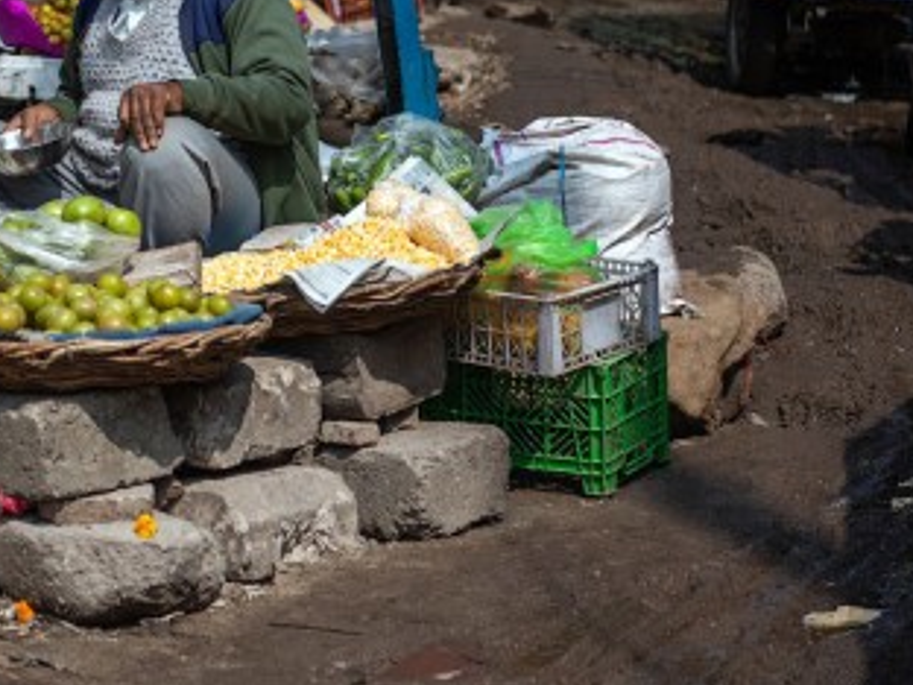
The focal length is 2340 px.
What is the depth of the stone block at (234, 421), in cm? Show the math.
Endpoints: (174, 427), (321, 392)
True span ≈ 38.5 cm
Span in pixels = √((321 - 174)² + (427 - 392)²) = 151 px
Depth = focal length × true span / span in pixels = 2340 × 38.5 / 151 = 596.6 cm
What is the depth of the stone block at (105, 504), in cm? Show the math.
Endpoints: (42, 519), (156, 496)
True span ≈ 27.7 cm
Span in pixels = √((156 - 42)² + (519 - 496)²) = 116 px
Depth = focal length × true span / span in pixels = 2340 × 27.7 / 116 = 558.8 cm
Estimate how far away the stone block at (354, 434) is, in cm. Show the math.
Endpoints: (318, 433), (382, 435)
True span ≈ 16.8 cm
Span in pixels = √((382 - 318)² + (435 - 433)²) = 64 px
Depth = focal length × true span / span in pixels = 2340 × 16.8 / 64 = 614.2 cm
